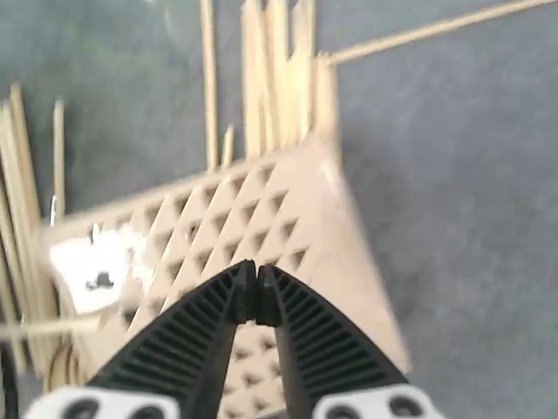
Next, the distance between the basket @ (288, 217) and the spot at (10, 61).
About 22.5 centimetres.
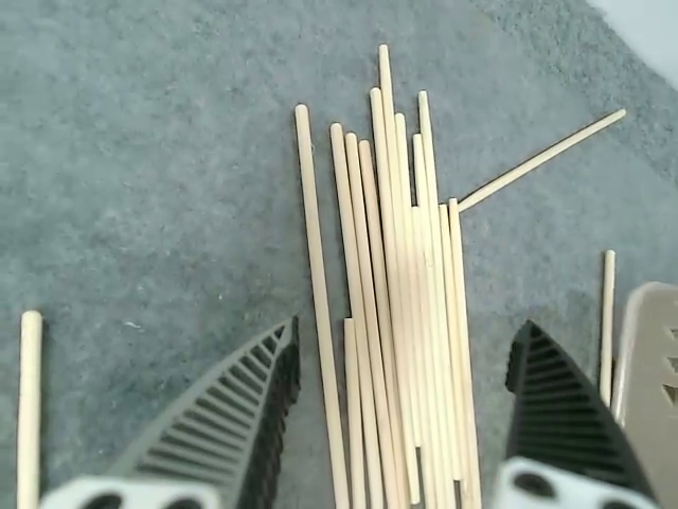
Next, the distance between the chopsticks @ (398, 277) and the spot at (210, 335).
About 9.2 centimetres.
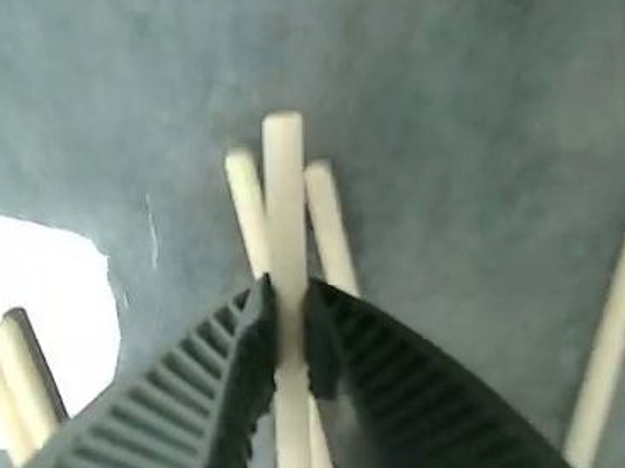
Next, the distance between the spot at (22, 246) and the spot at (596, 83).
About 11.9 centimetres.
